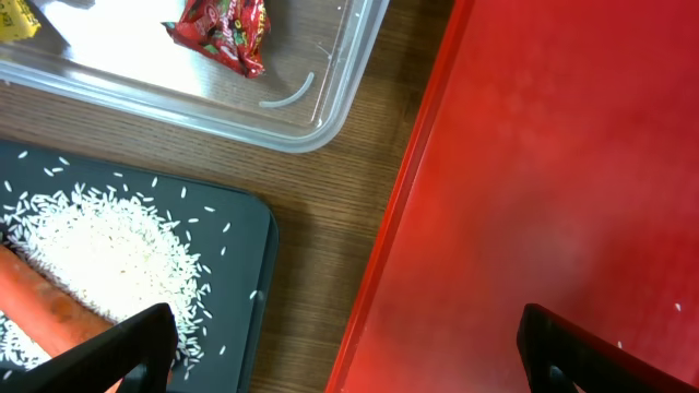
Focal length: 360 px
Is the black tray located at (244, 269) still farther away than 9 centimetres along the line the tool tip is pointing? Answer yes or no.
yes

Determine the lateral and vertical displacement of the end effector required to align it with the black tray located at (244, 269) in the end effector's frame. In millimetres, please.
left 69; down 73

